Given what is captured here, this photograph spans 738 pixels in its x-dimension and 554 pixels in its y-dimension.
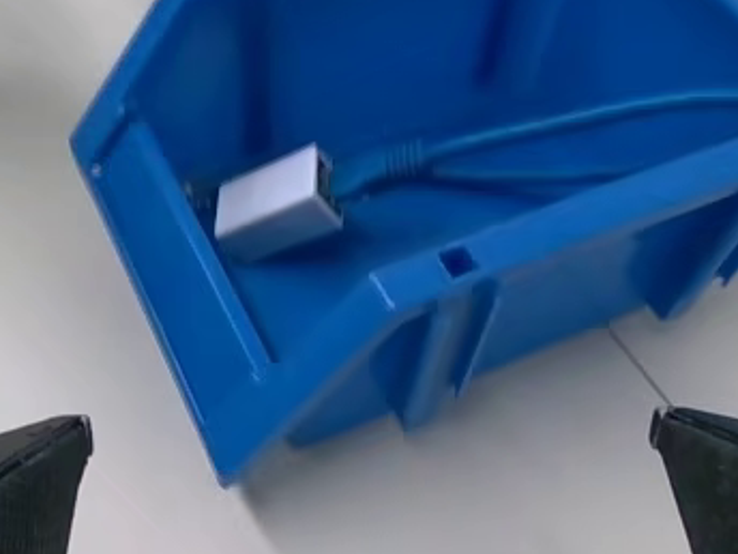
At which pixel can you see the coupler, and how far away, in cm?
(269, 205), 24.1 cm

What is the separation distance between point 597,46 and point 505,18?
30 mm

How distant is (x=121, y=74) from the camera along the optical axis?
0.756ft

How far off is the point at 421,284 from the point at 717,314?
13.4 cm

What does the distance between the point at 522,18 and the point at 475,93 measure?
2.7 cm

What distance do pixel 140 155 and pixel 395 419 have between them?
100 mm

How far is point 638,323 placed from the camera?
0.259 meters

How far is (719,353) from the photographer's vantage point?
0.841 feet

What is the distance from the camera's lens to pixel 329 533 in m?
0.216

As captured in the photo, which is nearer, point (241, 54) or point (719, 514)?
point (719, 514)

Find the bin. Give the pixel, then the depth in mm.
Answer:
(322, 363), 176 mm

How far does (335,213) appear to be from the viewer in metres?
0.245

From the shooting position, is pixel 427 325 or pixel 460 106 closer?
pixel 427 325

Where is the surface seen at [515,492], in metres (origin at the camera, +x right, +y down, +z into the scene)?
(0.039, 0.058, 0.225)

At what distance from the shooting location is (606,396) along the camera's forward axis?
0.243 meters

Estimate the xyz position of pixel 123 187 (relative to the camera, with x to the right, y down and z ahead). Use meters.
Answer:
(-0.067, -0.024, 0.229)

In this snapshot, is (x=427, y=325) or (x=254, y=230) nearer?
(x=427, y=325)

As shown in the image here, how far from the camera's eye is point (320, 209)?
0.241 m

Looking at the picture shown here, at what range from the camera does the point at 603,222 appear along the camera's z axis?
0.606ft
